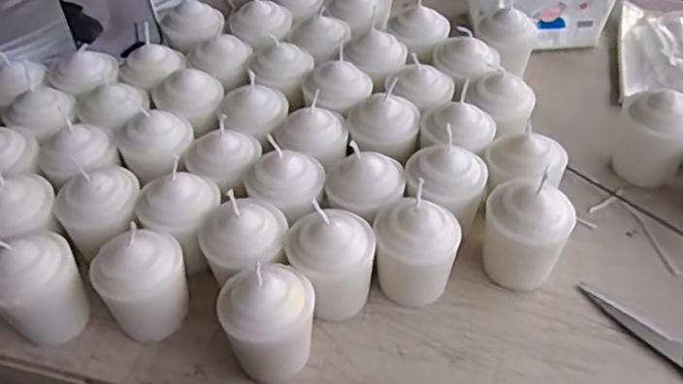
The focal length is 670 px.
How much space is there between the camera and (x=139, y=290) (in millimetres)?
415

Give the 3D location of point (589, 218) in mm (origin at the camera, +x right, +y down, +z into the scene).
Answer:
(195, 21, 528)

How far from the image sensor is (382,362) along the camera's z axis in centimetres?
43.4

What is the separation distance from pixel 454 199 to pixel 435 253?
0.051 meters

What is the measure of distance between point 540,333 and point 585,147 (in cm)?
20.5

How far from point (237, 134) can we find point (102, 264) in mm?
140

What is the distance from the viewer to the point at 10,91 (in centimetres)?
56.4

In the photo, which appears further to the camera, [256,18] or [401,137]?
[256,18]

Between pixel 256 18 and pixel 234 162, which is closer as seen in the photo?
pixel 234 162

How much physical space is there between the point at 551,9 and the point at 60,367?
549 millimetres

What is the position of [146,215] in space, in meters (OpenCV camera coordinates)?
(-0.134, 0.016, 0.463)

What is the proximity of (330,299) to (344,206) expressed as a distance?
0.232 feet

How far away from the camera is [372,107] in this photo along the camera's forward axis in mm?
523

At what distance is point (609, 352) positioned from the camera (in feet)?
1.446

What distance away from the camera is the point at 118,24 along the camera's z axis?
2.002 feet

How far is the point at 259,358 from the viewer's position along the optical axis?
0.393 m

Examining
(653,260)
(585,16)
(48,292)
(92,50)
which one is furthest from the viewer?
(585,16)

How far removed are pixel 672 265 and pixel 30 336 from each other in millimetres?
452

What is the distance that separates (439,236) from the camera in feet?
1.429

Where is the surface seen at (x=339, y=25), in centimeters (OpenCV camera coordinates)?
(-0.2, -15.4, 62.2)

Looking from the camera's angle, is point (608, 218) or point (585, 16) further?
point (585, 16)

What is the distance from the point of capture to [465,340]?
1.462 ft

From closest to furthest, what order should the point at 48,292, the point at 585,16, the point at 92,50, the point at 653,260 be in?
1. the point at 48,292
2. the point at 653,260
3. the point at 92,50
4. the point at 585,16
